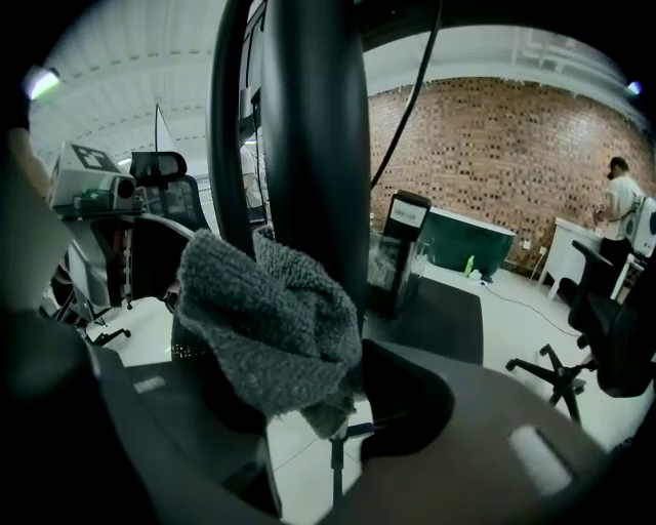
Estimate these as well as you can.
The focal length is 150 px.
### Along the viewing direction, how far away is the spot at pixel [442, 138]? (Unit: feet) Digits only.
4.6

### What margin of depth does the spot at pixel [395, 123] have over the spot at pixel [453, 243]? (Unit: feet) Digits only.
1.1

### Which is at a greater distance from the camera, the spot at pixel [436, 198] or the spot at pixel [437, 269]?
spot at pixel [436, 198]

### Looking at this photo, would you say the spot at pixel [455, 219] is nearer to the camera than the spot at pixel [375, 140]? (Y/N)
Y

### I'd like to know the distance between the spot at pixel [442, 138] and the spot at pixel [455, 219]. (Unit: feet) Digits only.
3.9

